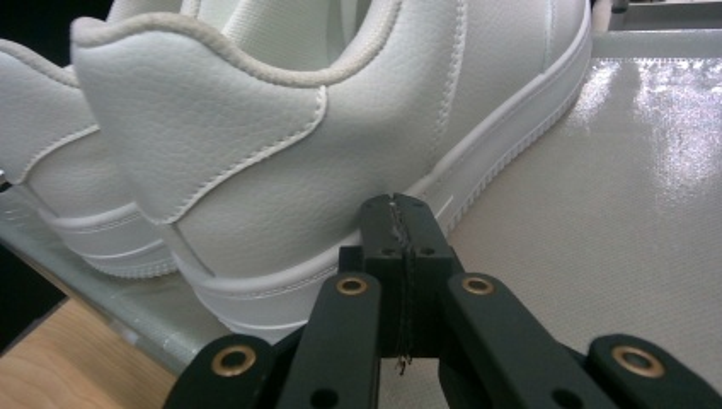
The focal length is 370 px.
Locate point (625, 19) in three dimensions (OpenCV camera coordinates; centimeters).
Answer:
(89.3, -61.8, 123.4)

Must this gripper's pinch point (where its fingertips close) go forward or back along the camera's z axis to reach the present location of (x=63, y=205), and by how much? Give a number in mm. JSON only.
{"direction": "forward", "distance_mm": 22}

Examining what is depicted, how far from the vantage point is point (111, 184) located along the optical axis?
0.431 ft

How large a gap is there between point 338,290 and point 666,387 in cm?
5.1

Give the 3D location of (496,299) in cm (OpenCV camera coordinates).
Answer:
(2.5, 1.7, 6.7)

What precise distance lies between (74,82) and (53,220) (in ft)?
0.183

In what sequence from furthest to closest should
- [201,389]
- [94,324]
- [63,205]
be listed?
[94,324], [63,205], [201,389]

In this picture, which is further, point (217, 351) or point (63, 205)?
point (63, 205)

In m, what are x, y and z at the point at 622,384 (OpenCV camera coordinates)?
(0.038, 0.026, 0.053)

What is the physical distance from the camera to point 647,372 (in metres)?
0.054

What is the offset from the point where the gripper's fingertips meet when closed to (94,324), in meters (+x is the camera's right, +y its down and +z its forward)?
(-0.291, 0.122, 0.278)

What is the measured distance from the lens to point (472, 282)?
0.073 m

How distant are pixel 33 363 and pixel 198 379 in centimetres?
46.0

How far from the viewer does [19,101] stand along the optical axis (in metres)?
0.112

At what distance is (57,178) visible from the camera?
12.7cm

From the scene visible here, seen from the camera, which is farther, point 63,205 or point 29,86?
point 63,205

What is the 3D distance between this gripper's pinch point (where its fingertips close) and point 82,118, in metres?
0.104

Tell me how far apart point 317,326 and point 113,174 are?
0.110 m

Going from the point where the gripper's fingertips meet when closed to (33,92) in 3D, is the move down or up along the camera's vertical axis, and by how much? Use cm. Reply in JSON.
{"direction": "up", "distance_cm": 4.0}

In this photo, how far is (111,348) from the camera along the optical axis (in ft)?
1.193

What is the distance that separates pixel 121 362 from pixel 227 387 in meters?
0.383

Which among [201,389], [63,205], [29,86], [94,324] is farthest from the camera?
[94,324]

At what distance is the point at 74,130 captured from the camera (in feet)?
0.390

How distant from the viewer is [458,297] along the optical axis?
0.068m

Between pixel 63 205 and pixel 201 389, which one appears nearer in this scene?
pixel 201 389

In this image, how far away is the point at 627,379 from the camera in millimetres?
53
